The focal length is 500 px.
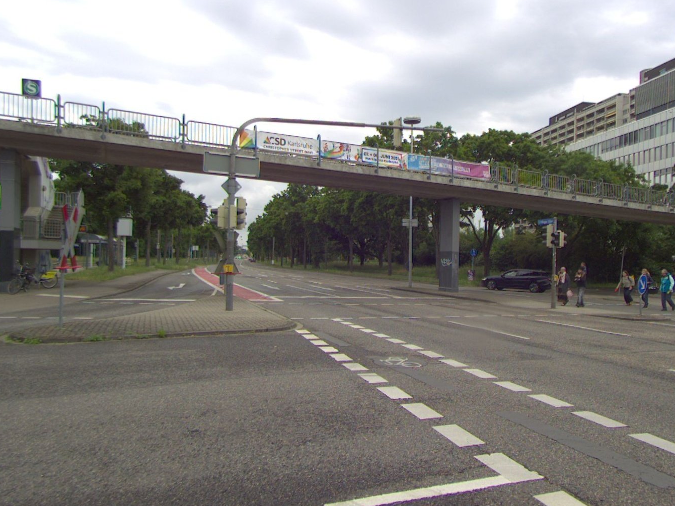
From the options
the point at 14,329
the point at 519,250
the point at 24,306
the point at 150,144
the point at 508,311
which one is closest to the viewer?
the point at 14,329

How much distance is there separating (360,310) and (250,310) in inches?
118

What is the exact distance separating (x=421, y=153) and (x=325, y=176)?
481cm

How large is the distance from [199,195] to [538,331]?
64065 millimetres

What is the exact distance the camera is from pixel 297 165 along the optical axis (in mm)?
22597

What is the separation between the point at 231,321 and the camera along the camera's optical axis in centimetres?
962

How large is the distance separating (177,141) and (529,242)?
4395 centimetres

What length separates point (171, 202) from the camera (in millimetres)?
47876

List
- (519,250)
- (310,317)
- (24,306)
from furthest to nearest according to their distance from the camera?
1. (519,250)
2. (24,306)
3. (310,317)

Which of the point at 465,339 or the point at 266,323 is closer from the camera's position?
the point at 465,339

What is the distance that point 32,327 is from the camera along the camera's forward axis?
8.57 metres

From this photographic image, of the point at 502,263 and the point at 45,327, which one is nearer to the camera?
the point at 45,327

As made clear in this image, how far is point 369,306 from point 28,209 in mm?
15847

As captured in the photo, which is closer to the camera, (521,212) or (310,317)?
(310,317)

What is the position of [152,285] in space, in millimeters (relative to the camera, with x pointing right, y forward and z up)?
(-7292, 19838, -1252)

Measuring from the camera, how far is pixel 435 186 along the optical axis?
25.6 m

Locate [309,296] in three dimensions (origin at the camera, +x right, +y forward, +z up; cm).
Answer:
(-94, 1697, -141)

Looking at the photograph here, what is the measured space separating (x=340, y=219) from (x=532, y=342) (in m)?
66.4

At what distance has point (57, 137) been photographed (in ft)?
62.5

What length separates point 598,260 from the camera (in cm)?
4376

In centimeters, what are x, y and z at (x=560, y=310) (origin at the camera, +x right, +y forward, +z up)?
(673, 1471, -167)

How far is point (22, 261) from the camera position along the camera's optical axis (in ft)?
66.2

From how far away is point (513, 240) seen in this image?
190 feet
